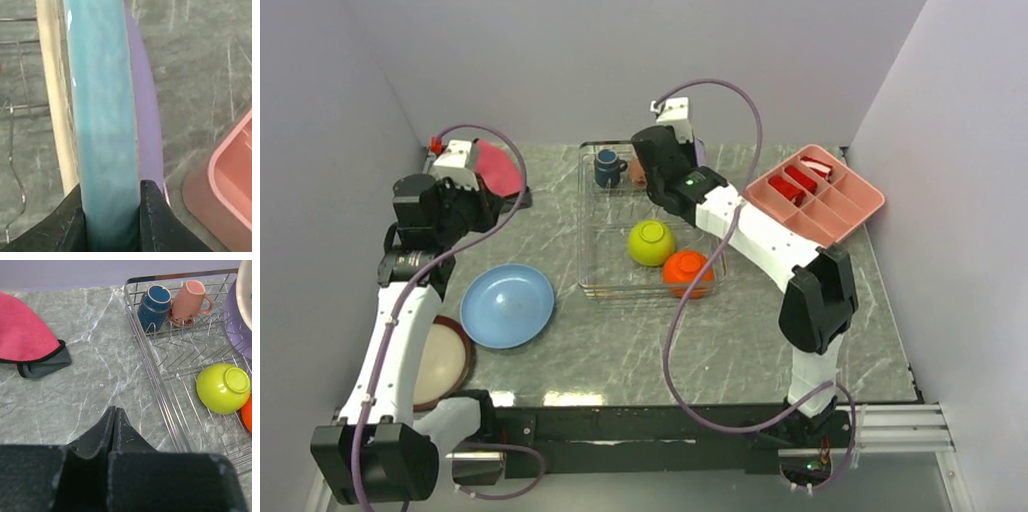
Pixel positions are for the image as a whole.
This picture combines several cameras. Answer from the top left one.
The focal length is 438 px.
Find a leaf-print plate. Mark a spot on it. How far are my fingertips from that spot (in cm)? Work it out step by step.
Where the fingertips would meet: pixel (118, 190), depth ~ 14.9 cm
Leaf-print plate: pixel (98, 39), depth ~ 10.0 cm
Forward = object depth - fingertip depth = 10.0 - 14.9 = -4.9 cm
Right of the fingertips ~ -0.3 cm
Down from the fingertips ~ -4.1 cm
Distance = sqrt(forward**2 + right**2 + down**2) = sqrt((-4.9)**2 + (-0.3)**2 + (-4.1)**2) = 6.4 cm
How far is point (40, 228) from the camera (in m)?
0.100
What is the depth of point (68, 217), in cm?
10.7
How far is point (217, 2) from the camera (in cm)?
50.0
